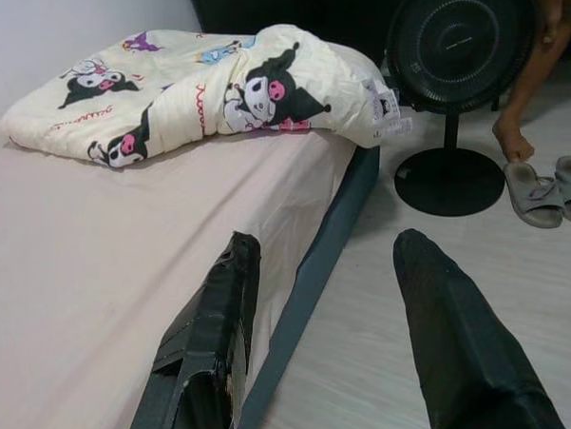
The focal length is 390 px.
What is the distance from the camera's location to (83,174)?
856mm

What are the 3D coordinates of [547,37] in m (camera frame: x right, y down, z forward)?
(0.778, -0.525, 1.139)

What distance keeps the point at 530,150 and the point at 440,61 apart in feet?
1.746

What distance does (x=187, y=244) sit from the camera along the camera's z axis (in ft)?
2.133

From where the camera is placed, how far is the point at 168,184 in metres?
0.774

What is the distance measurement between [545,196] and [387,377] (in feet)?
2.248

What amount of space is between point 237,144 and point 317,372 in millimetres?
542

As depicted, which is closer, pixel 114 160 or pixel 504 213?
pixel 114 160

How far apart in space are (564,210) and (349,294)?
0.638 meters

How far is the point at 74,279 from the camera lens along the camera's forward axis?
638 mm

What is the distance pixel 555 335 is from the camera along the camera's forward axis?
84.3cm

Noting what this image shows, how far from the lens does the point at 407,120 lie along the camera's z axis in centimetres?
83.7

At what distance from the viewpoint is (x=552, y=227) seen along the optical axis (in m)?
1.034

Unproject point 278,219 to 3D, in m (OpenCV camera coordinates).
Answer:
(-0.012, 0.008, 0.719)

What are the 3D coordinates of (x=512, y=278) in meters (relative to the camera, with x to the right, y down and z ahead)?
(0.558, 0.157, 0.952)

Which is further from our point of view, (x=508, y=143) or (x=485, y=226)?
(x=508, y=143)

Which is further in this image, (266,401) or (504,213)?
(504,213)

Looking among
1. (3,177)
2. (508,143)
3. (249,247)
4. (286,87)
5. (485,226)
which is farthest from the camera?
(508,143)

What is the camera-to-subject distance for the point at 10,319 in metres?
0.601

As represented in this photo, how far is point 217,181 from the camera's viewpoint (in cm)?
75.3

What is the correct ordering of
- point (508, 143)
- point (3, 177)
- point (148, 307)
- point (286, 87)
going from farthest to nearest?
point (508, 143) → point (3, 177) → point (286, 87) → point (148, 307)

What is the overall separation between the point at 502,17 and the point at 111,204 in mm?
955

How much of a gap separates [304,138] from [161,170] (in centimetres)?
30.4
